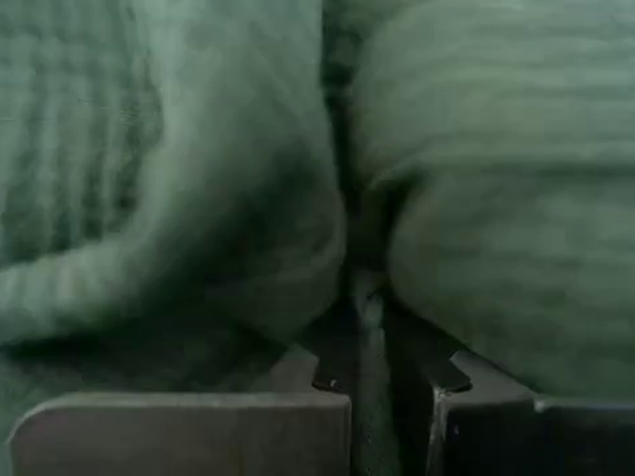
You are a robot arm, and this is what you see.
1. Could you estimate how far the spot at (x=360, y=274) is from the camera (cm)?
9.2 cm.
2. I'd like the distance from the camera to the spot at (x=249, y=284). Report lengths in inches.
3.4 in.
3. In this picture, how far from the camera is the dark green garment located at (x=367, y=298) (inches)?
3.6 in.
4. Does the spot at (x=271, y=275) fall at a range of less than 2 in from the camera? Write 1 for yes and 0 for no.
0
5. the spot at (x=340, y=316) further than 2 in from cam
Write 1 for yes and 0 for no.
1
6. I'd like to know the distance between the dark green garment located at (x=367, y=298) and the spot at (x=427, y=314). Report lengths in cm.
1.3 cm.
